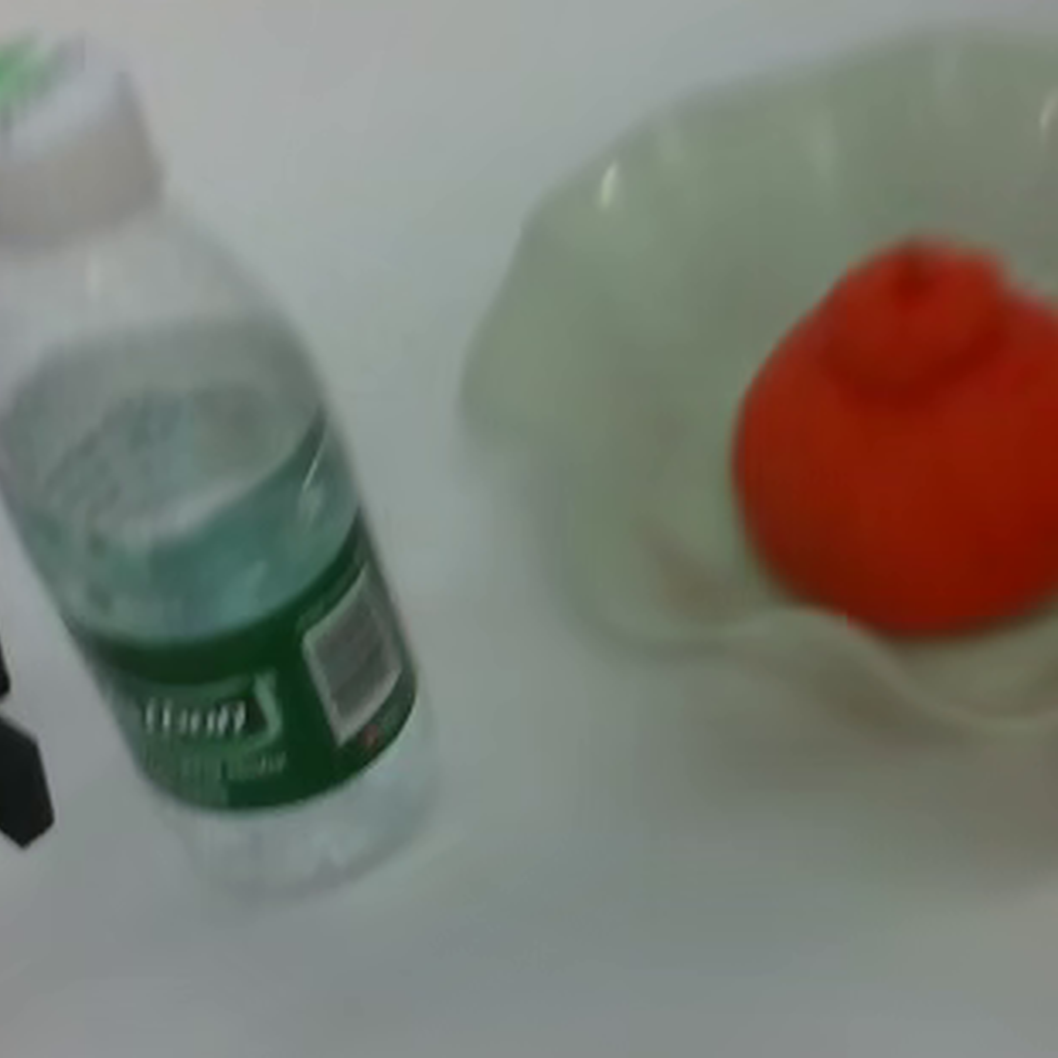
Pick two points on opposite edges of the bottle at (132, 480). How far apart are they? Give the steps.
Physical size ≈ 5.8 cm
Endpoints: (18, 538), (325, 384)
Apparent size = √((325 − 18)² + (538 − 384)²) = 343 px
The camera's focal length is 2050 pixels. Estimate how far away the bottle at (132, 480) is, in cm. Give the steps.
Distance from the camera = focal length × physical size ÷ apparent size = 2050 × 5.8 ÷ 343 = 34.7 cm
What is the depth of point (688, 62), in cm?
62.1
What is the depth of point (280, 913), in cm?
41.1
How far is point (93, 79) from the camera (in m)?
0.314
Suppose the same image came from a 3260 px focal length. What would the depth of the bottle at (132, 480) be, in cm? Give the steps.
Distance from the camera = focal length × physical size ÷ apparent size = 3260 × 5.8 ÷ 343 = 55.1 cm
